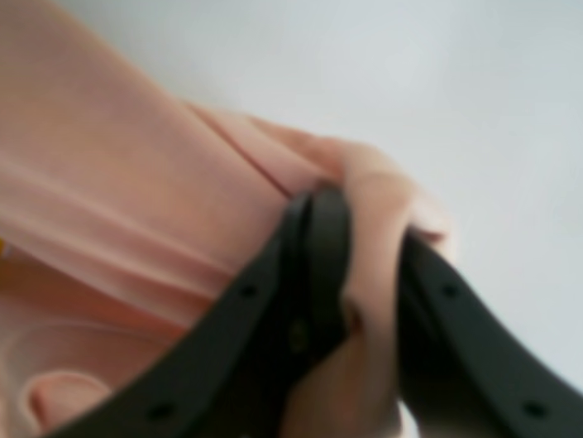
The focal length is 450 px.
I want the one farther from the camera, the spot at (434, 389) or the spot at (360, 35). Answer: The spot at (360, 35)
I want the one farther from the camera, the spot at (140, 53) or the spot at (437, 388). Answer: The spot at (140, 53)
Please tell me the depth of the spot at (393, 415) as seen from the camera. A rough figure will do. Answer: Approximately 9 centimetres
the camera and the spot at (413, 306) less than 20 centimetres apart? Reply YES or NO. Answer: YES
The spot at (248, 342) — depth? A rough figure will do. Answer: Approximately 7 centimetres
The spot at (393, 415) and the spot at (360, 35): distance? A rough figure will do. Answer: Approximately 31 centimetres
